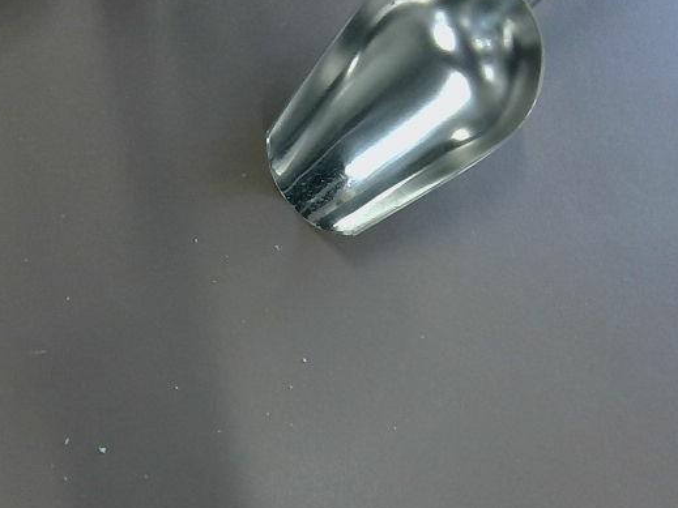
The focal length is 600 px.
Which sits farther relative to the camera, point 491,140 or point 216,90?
point 216,90

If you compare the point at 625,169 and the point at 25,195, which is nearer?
the point at 25,195

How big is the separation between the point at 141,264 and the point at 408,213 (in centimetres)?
14.7

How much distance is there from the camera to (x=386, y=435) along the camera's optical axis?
328 millimetres

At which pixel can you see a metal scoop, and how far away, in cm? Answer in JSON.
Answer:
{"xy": [410, 101], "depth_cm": 30.8}

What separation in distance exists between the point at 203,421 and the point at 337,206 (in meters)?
0.136

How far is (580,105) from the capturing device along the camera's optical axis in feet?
1.116

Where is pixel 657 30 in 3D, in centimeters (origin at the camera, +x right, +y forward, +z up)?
(17.7, 34.5, 12.4)

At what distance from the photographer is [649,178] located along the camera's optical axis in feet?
1.121

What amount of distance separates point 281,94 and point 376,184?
0.243ft

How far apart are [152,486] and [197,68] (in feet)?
0.744

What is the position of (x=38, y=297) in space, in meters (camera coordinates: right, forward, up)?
(-0.161, 0.317, -0.023)

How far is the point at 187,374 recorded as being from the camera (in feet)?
1.054

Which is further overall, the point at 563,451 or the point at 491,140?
the point at 563,451

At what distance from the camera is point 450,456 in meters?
0.330

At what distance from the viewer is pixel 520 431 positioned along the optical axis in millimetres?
333

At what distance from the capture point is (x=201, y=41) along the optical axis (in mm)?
328

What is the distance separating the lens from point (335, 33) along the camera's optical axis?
0.333 metres
